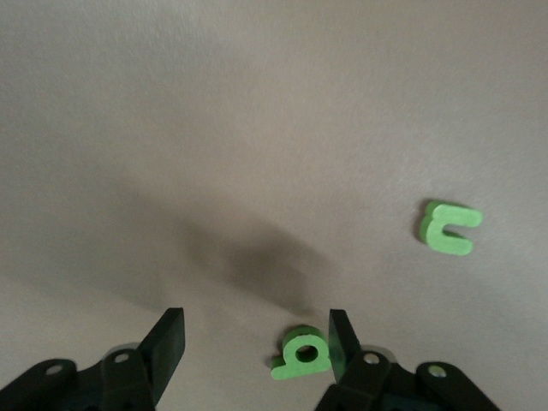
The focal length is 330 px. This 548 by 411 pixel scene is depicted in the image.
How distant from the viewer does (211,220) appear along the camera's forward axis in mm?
161

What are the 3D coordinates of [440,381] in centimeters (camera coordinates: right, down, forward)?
(4.9, 5.1, 9.8)

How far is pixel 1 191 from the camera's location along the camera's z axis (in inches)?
6.13

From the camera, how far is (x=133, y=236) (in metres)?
0.16

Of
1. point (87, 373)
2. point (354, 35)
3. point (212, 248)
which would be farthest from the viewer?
point (212, 248)

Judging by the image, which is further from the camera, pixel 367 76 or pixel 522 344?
pixel 522 344

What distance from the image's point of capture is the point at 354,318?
17.6 centimetres

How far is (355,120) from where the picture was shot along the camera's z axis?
0.493 feet

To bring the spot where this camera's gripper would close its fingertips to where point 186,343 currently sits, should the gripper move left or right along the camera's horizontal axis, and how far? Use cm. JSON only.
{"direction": "left", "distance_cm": 3.8}

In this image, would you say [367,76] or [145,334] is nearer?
[367,76]

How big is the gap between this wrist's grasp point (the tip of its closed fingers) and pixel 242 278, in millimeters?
28

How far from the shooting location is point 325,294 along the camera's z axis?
17.2 centimetres

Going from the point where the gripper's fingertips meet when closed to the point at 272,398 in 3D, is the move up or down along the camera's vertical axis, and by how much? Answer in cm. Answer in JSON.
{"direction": "down", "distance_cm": 4.5}

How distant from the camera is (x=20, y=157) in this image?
5.98 inches

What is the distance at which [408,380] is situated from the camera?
0.11 metres

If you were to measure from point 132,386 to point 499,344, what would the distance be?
18.8 cm

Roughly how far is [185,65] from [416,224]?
131 mm

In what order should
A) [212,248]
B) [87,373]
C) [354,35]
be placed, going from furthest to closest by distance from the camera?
[212,248] → [354,35] → [87,373]

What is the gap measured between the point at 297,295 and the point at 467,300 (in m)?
0.09

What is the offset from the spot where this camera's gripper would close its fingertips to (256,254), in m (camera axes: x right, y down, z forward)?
(0.000, -0.040, 0.001)

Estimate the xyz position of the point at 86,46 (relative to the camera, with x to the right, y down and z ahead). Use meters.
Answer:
(-0.081, -0.070, 0.141)

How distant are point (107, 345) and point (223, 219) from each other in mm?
96

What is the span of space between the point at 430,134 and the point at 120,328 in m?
0.18

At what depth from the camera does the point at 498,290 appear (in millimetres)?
173

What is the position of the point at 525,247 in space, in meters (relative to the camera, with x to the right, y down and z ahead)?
(0.126, 0.019, 0.167)

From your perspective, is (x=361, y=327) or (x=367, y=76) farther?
(x=361, y=327)

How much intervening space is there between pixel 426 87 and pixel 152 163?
129 millimetres
